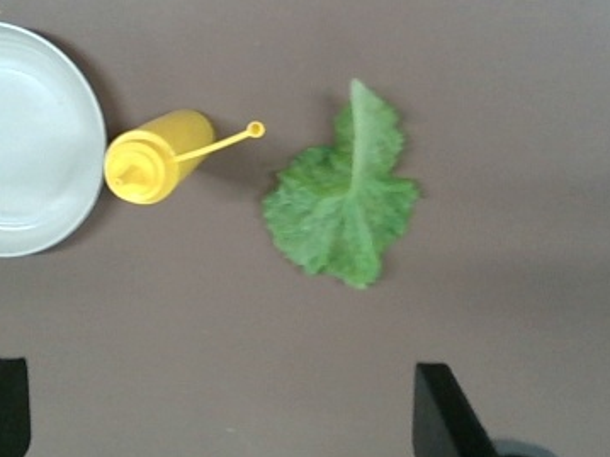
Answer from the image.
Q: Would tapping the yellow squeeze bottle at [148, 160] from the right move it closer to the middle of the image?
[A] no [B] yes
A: [A] no
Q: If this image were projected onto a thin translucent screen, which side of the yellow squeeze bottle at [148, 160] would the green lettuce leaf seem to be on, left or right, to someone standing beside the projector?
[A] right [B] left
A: [A] right
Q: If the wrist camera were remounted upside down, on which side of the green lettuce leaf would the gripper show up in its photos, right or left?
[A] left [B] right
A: [B] right
